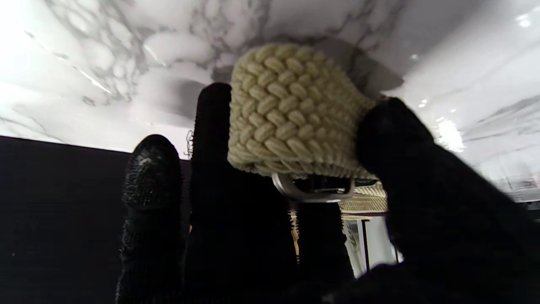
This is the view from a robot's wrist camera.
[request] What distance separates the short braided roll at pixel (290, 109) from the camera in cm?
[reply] 7.0 centimeters
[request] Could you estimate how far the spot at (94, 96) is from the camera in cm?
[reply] 9.9 centimeters
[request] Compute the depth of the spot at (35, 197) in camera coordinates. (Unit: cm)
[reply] 13.1 centimeters
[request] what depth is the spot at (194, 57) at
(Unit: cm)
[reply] 7.9 centimeters
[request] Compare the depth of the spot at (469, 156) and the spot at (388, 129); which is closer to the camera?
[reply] The spot at (388, 129)
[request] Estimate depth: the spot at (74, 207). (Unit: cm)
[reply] 14.0 centimeters
